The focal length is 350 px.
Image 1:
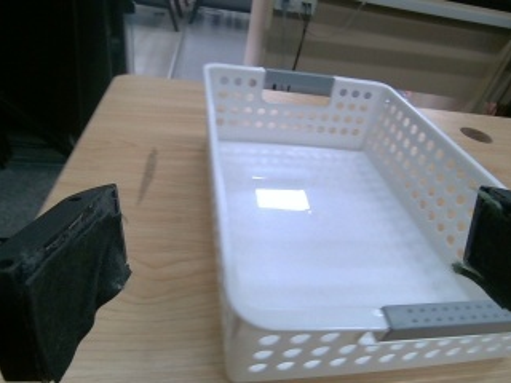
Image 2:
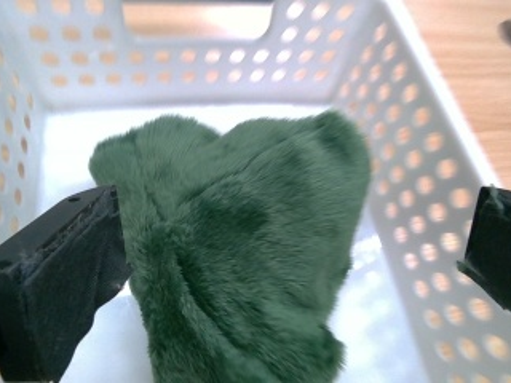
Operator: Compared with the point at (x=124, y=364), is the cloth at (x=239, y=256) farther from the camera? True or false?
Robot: False.
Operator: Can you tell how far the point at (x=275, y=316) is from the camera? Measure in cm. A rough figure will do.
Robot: 12
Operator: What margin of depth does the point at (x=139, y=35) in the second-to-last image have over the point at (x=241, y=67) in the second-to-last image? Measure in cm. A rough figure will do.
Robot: 241
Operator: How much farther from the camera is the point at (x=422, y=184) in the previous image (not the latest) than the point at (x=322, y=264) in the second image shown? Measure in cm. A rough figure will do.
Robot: 19
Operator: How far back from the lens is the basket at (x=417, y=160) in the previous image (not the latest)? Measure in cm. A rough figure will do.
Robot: 33
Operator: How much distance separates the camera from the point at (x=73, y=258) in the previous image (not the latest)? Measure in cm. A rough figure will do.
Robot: 7
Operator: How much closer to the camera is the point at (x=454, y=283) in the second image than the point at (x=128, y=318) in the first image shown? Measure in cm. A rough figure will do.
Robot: 5
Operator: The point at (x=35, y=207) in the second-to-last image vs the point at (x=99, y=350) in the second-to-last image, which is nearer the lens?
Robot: point at (x=99, y=350) in the second-to-last image
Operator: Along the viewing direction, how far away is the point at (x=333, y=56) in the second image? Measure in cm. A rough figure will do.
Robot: 22
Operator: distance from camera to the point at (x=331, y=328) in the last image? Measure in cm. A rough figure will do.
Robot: 18
